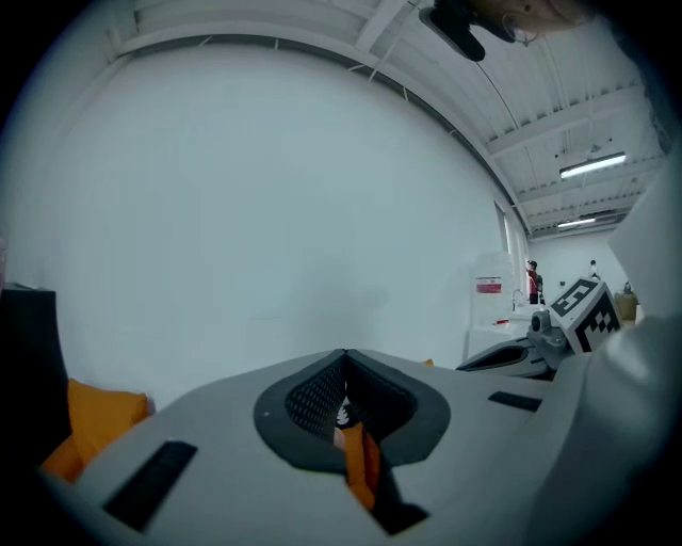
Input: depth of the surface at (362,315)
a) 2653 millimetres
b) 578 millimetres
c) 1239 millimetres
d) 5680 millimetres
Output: b)
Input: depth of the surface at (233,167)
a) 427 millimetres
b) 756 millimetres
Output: a)
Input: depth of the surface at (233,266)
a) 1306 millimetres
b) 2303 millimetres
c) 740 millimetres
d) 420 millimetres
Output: d)
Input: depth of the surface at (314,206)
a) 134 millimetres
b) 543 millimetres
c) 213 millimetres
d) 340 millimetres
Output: b)
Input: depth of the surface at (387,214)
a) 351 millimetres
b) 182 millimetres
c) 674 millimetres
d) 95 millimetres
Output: c)
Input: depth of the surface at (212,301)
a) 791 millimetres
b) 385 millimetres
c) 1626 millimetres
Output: b)
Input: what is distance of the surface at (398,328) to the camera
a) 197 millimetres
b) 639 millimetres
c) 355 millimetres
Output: b)
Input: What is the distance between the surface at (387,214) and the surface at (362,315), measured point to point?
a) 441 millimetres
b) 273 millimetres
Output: a)
